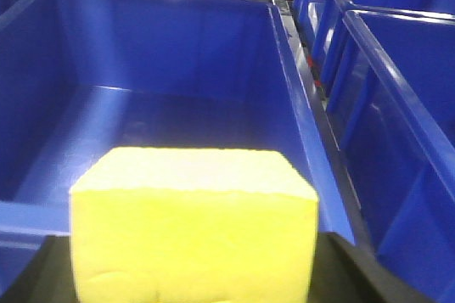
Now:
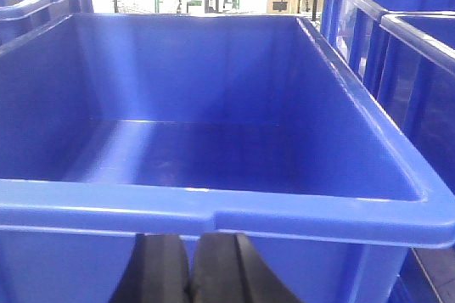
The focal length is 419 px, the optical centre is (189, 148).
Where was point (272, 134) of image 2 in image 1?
[236, 111]
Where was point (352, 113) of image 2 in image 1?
[295, 134]
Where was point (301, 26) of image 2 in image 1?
[271, 19]
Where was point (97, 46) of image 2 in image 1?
[75, 14]
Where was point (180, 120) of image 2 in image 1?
[153, 90]
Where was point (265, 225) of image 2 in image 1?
hidden
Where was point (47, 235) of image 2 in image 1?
hidden
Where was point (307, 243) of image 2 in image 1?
hidden
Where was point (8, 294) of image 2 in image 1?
[9, 280]
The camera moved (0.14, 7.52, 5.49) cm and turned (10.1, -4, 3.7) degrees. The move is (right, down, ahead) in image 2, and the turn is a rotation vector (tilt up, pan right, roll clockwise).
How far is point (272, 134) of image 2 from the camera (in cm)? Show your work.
Same point in image 1: (236, 111)
Lens distortion: small
Without the rotation = (236, 111) rotated by (-10.1, 4, -3.7) degrees = (266, 181)
Disparity in y = 181 − 134 = 47 px
Pixels from centre = 181 − 148 = 33 px
Depth = (focal length × move down − pixels from centre × move ahead) ÷ disparity = (419 × 7.52 − 33 × 5.49) ÷ 47 = (3150.88 − 181.17) ÷ 47 = 2969.71 ÷ 47 = 63.2 cm
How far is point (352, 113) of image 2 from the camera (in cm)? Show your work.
Same point in image 1: (295, 134)
Lens distortion: small
Without the rotation = (295, 134) rotated by (-10.1, 4, -3.7) degrees = (329, 201)
Disparity in y = 201 − 113 = 88 px
Pixels from centre = 201 − 148 = 53 px
Depth = (focal length × move down − pixels from centre × move ahead) ÷ disparity = (419 × 7.52 − 53 × 5.49) ÷ 88 = (3150.88 − 290.97) ÷ 88 = 2859.91 ÷ 88 = 32.5 cm
